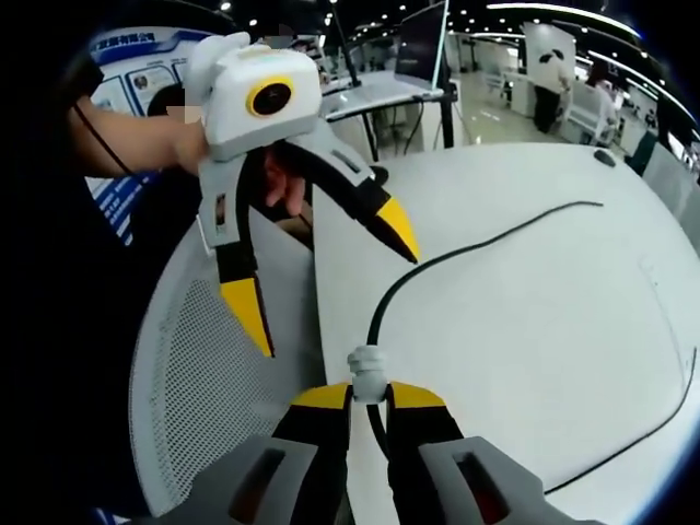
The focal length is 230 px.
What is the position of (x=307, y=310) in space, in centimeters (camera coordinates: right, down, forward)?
(-7.2, 5.2, 30.9)

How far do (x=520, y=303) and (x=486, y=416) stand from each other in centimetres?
13.9

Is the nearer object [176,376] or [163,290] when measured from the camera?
[176,376]

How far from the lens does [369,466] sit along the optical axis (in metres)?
0.167

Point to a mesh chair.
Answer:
(220, 372)

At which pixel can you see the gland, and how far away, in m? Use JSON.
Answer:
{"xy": [366, 365], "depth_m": 0.115}

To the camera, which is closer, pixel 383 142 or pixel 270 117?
pixel 270 117

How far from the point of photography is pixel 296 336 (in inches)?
10.87

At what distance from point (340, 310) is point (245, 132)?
22.5 cm

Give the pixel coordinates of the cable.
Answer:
(481, 245)

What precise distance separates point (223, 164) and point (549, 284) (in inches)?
14.54

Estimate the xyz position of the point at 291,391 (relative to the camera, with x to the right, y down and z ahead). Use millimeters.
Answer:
(-79, 135, 231)

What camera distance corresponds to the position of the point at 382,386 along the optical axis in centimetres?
11.0

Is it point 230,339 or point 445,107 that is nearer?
point 230,339

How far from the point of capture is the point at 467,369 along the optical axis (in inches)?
8.16

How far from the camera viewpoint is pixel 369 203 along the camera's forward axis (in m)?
0.152

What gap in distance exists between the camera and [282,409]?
0.212m

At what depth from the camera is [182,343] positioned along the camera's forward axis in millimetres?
166

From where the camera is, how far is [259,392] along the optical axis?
0.204 m

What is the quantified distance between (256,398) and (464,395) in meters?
0.212
